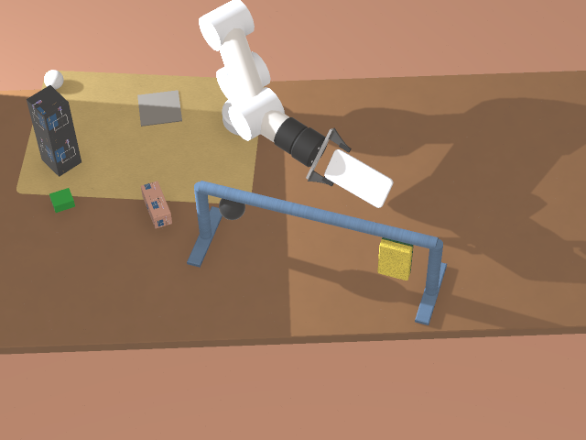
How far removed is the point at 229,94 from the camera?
10.132 ft

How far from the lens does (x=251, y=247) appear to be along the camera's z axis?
2.980 meters

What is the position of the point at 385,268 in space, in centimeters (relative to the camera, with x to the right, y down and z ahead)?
(19.4, 10.0, 283.3)

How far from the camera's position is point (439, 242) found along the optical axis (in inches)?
108.45

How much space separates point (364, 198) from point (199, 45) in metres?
1.543

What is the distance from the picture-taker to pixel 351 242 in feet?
9.787

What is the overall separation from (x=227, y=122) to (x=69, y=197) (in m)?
0.408

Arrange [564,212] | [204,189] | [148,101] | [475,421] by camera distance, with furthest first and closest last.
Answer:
[475,421] > [148,101] > [564,212] > [204,189]

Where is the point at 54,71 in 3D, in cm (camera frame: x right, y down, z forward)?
(-57.0, -35.3, 324.5)

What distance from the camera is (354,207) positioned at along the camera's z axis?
3.041 metres

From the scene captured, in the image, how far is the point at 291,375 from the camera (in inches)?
139.50

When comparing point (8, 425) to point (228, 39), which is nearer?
point (228, 39)

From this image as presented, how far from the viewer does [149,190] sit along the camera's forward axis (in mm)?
3029

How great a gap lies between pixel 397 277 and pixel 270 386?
0.798m

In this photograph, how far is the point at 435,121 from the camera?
319.2 centimetres

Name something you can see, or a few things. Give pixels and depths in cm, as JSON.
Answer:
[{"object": "box", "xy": [157, 204], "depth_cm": 300.3}, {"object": "sponge", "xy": [395, 258], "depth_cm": 279.7}]

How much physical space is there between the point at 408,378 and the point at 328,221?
2.889 ft

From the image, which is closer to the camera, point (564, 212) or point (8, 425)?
point (564, 212)
